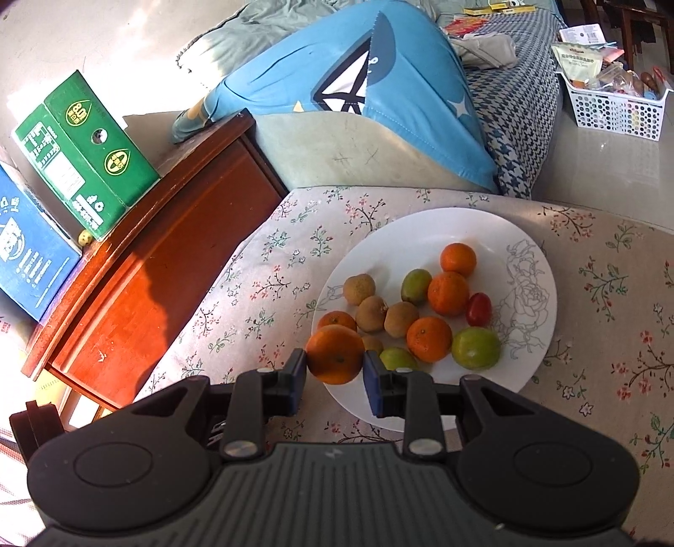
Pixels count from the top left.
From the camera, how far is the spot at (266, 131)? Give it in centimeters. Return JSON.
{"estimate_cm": 41.5}

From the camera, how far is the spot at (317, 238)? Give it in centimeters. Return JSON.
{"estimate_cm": 37.6}

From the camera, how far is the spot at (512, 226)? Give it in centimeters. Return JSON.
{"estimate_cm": 23.1}

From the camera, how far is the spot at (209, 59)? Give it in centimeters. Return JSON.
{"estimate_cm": 50.6}

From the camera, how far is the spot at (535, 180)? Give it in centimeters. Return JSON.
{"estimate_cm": 49.8}

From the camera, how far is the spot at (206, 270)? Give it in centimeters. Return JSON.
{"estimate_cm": 43.2}

